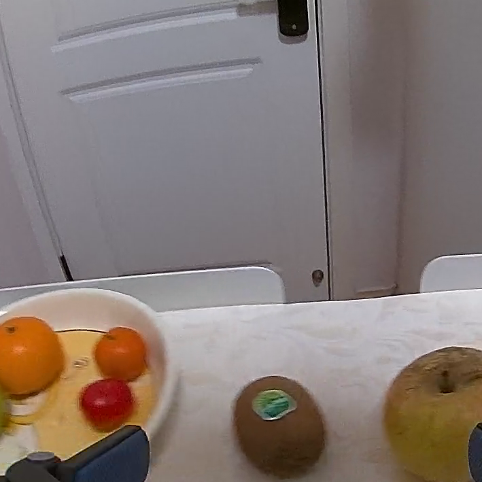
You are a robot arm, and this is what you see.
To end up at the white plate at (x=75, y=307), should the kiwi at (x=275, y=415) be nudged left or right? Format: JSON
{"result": "left"}
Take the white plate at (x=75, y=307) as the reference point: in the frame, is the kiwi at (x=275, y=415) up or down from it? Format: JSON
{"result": "down"}
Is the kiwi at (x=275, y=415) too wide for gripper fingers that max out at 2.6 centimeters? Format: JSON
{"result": true}
